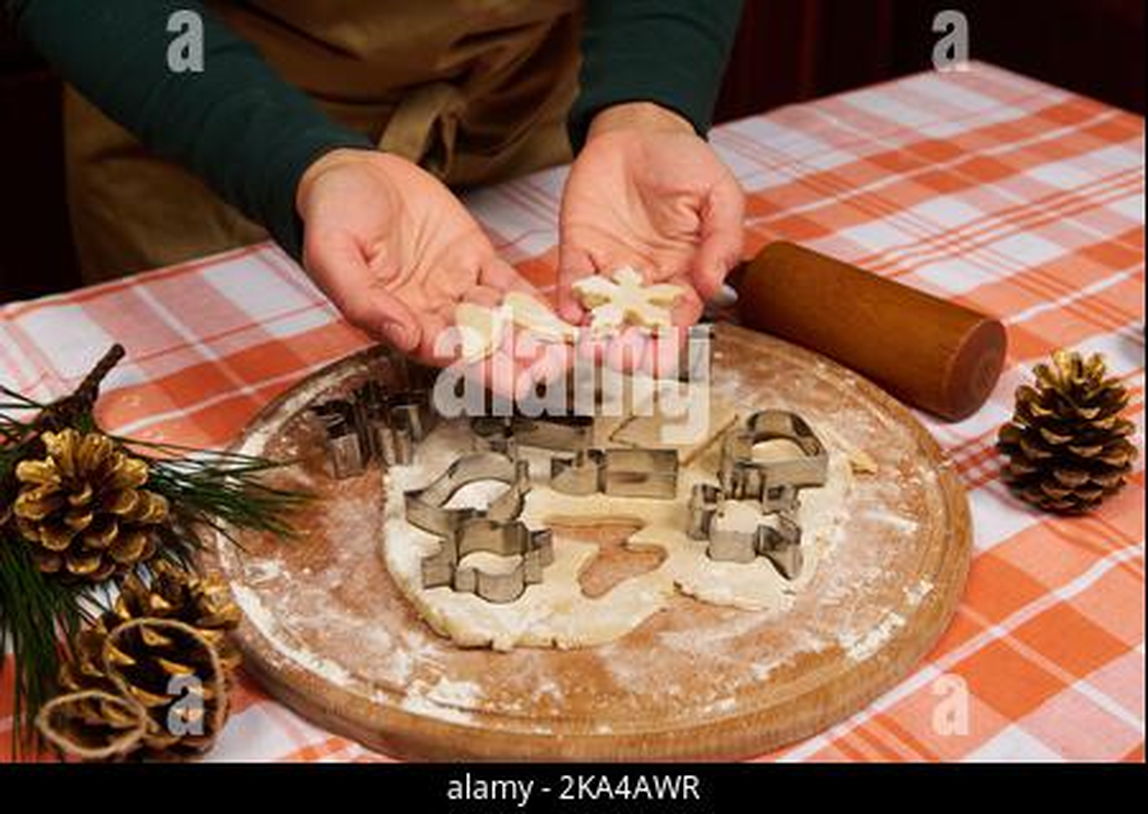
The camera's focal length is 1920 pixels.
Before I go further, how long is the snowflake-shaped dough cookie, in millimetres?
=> 53
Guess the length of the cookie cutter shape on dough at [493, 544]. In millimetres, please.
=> 61
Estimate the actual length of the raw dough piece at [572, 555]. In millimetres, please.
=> 203
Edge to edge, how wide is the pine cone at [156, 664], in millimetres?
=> 65
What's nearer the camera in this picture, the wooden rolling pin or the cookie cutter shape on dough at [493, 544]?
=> cookie cutter shape on dough
